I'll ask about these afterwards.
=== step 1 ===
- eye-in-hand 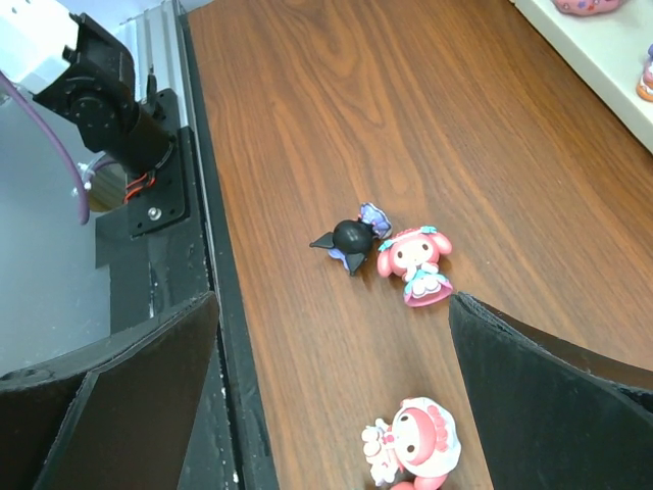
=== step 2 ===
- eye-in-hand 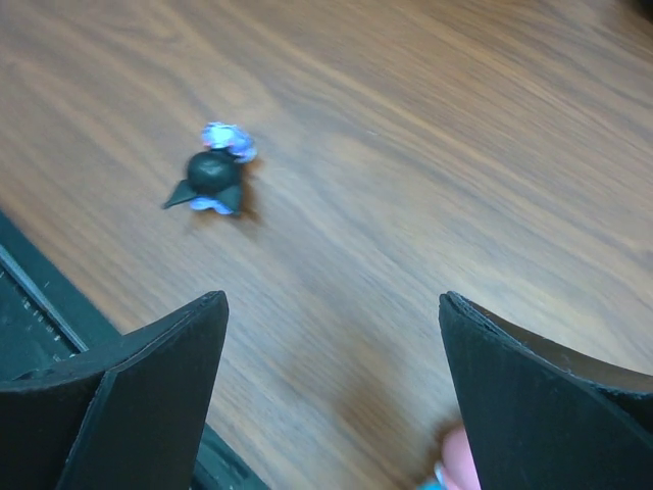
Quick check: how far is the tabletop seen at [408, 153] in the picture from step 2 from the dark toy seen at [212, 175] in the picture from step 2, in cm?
Just about 12.9 cm.
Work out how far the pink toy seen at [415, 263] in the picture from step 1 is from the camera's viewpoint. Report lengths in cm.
It's roughly 30.1 cm from the lens.
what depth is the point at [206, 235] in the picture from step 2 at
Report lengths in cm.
About 27.0 cm from the camera.
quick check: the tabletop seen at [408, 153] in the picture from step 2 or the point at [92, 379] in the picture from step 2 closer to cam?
Closer: the point at [92, 379] in the picture from step 2
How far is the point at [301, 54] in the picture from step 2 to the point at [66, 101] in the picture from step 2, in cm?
approx 18.5 cm
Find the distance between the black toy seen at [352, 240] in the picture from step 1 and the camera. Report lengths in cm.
The camera is 32.7 cm from the black toy seen at [352, 240] in the picture from step 1.
